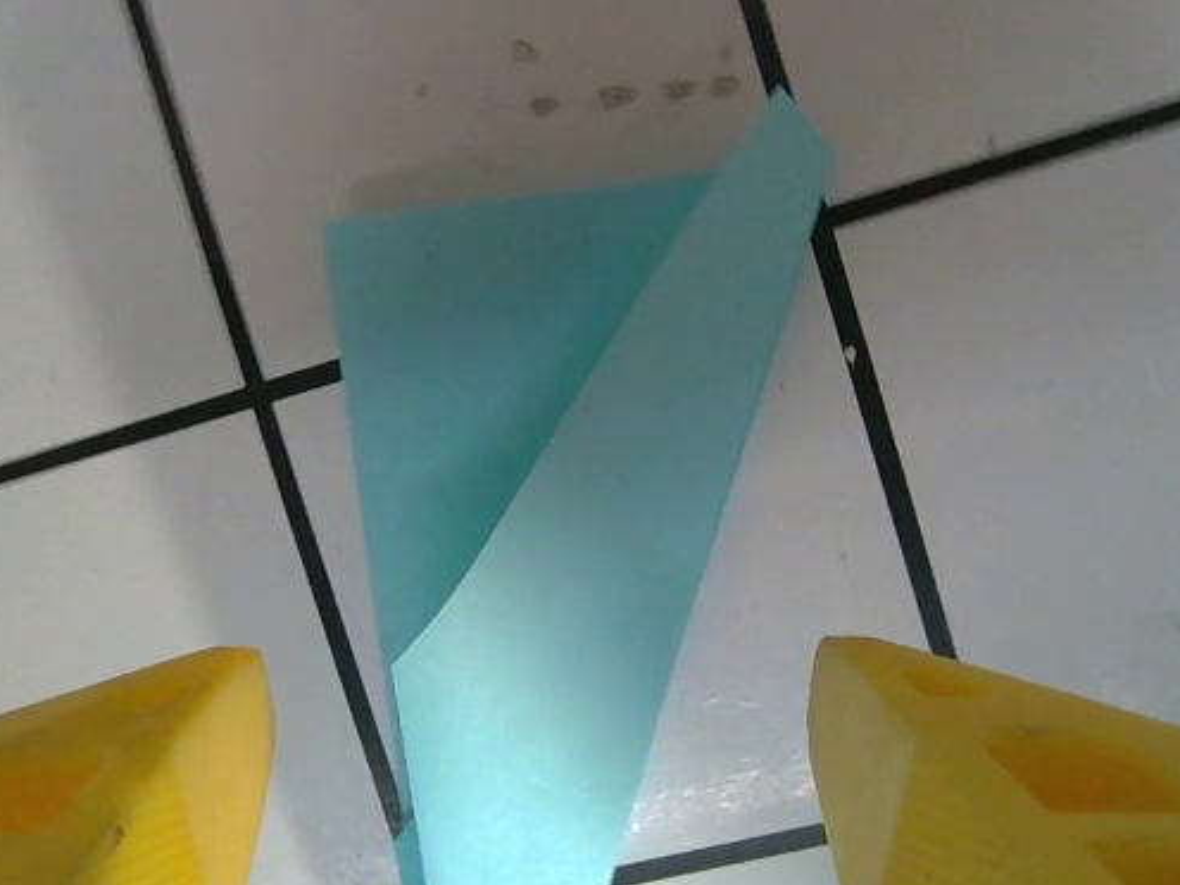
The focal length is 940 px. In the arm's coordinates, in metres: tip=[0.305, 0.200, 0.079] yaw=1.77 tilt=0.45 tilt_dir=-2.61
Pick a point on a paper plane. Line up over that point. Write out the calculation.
Paper plane: pixel (565, 531)
Where the gripper would land: (592, 540)
Gap right in the image ~ -0.004 m
Gap up in the image ~ 0.001 m
Image right, in the arm's axes = (cos(yaw), sin(yaw)) = (cos(1.77), sin(1.77)) = (-0.198, 0.980)
Image up, in the arm's axes = (-sin(yaw), cos(yaw)) = (-0.980, -0.198)
Move = gap right * image right + gap up * image up = -0.004 * (-0.198, 0.980) + 0.001 * (-0.980, -0.198) = (0.000, -0.004) m
New position = tip + move = (0.305, 0.200) + (0.000, -0.004) = (0.305, 0.196) m
Length of the move = sqrt(0.000**2 + (-0.004)**2) = 0.004 m
Lined up before the move (within 0.02 m)? 0.004 < 0.02, so yes
